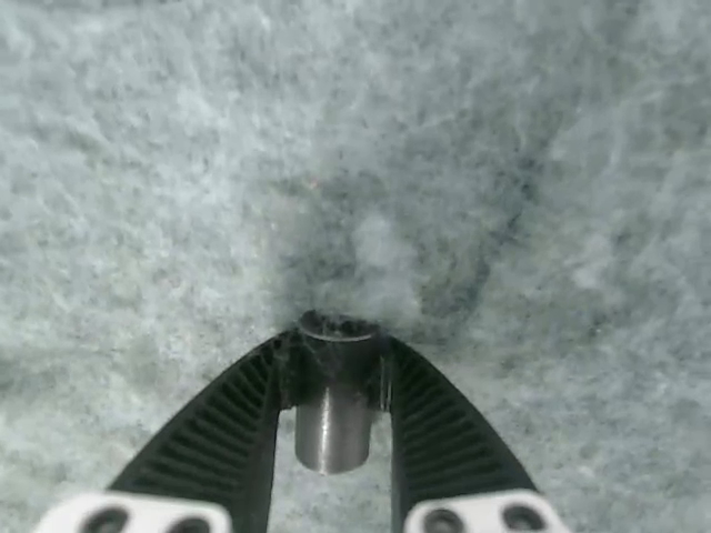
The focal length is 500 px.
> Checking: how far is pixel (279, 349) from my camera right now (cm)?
The camera is 11.3 cm from pixel (279, 349).
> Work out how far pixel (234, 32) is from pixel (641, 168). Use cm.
Estimated: 8.5 cm.
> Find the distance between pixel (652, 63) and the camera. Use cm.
Approximately 9.5 cm.
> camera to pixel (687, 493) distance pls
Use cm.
Maybe 12.6 cm.
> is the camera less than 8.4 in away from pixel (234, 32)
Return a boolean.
True
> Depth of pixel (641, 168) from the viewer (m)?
0.101 m.
